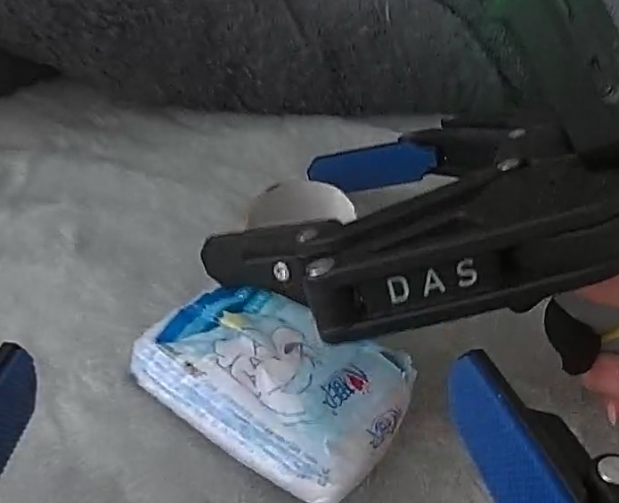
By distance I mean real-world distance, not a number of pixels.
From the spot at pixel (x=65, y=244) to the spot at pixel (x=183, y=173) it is 7 cm.
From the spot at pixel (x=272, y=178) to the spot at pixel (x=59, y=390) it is 15 cm.
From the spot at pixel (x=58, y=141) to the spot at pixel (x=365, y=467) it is 19 cm.
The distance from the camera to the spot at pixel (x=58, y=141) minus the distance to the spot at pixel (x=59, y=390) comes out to 9 cm.
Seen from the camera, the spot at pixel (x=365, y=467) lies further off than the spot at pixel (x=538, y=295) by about 2 cm.
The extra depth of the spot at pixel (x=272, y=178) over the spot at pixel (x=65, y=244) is 7 cm.
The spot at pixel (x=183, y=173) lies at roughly 24 cm from the camera.
